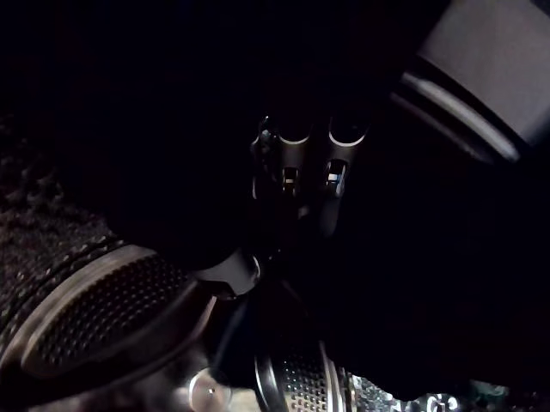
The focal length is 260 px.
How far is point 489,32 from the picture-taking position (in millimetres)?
86

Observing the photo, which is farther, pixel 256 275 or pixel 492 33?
pixel 256 275

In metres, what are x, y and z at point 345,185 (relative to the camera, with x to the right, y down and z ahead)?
(0.026, -0.010, 0.090)

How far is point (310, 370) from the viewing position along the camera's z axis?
42.8 centimetres

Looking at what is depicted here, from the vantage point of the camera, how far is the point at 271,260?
0.380ft

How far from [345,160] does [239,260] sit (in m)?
0.070

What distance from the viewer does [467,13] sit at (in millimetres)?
112

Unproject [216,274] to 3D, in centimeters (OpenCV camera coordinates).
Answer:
(-2.6, 3.0, 13.3)

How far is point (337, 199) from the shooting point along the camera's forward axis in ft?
0.313

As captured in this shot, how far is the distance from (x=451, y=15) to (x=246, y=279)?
0.439 ft

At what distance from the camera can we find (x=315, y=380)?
1.414 ft

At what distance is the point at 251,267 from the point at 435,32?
0.112 m

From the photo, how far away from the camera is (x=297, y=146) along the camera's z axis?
7.7 centimetres

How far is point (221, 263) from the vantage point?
12.4 centimetres

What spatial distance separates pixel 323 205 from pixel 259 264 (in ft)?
0.146

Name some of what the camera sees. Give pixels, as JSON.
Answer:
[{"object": "perforated metal drum wall", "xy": [95, 318]}]
